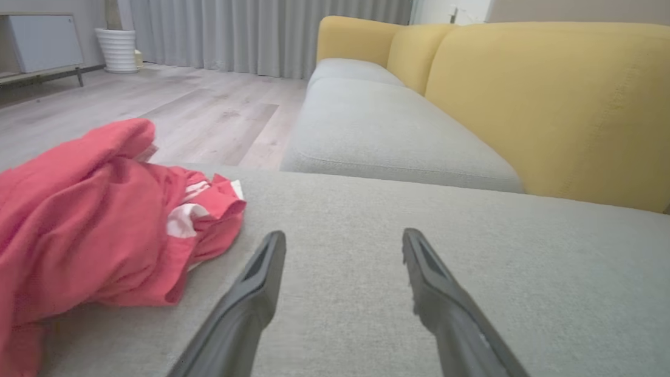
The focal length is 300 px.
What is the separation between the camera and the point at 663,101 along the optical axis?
0.519 m

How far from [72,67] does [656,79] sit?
3.013m

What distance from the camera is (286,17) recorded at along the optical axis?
11.254 ft

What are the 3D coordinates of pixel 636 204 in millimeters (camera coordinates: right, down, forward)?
(666, 34, 613)

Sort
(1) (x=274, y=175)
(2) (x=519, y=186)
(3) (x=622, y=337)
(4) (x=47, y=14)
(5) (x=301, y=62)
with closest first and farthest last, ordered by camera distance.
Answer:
(3) (x=622, y=337)
(1) (x=274, y=175)
(2) (x=519, y=186)
(4) (x=47, y=14)
(5) (x=301, y=62)

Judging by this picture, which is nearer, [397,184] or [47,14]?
[397,184]

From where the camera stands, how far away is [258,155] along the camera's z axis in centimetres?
148.2

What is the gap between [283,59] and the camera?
11.885ft

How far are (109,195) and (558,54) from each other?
897 millimetres

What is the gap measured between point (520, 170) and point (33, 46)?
2.707m

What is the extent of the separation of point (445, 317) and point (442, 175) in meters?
0.609

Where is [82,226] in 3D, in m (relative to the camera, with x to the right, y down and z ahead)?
(-0.142, 0.021, 0.164)

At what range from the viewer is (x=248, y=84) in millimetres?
3088

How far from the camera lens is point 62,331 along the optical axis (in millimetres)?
192

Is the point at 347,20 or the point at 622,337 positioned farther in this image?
the point at 347,20

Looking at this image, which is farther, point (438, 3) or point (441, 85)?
point (438, 3)

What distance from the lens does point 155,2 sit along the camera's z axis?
10.963ft

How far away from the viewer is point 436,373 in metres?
0.188

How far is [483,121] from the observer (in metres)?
0.969

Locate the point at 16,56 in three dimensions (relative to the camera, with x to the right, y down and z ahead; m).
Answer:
(-1.900, -0.795, 1.751)

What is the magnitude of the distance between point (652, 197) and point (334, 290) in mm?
793

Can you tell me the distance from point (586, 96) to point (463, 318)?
2.425 ft

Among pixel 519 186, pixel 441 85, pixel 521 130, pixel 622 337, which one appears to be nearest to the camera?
pixel 622 337
